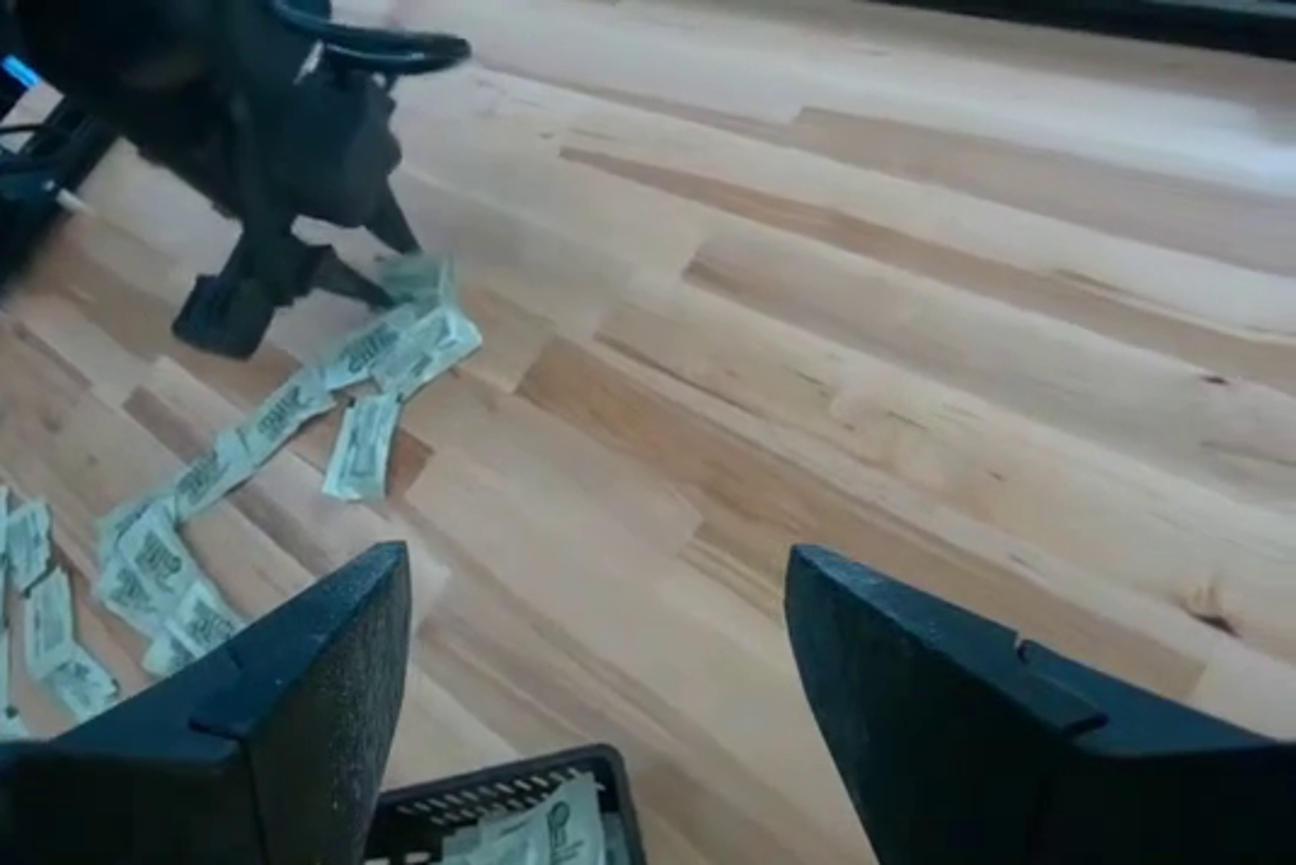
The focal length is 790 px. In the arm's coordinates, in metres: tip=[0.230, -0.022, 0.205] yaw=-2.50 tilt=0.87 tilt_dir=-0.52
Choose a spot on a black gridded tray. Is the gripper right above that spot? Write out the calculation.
Black gridded tray: pixel (427, 810)
Spot straight below the gripper: (819, 706)
Gap right in the picture ≈ -0.141 m
Gap up in the picture ≈ -0.036 m
Picture right, in the arm's axes = (cos(yaw), sin(yaw)) = (cos(-2.50), sin(-2.50)) = (-0.801, -0.598)
Picture up, in the arm's axes = (-sin(yaw), cos(yaw)) = (0.598, -0.801)
Move = gap right × picture right + gap up × picture up = -0.141 × (-0.801, -0.598) + (-0.036) × (0.598, -0.801) = (0.091, 0.113) m
Goal = tip + move = (0.230, -0.022) + (0.091, 0.113) = (0.321, 0.091) m
Distance to move = √(0.091² + 0.113²) = 0.145 m
Lined up (within 0.02 m)? 0.145 ≥ 0.02, so no
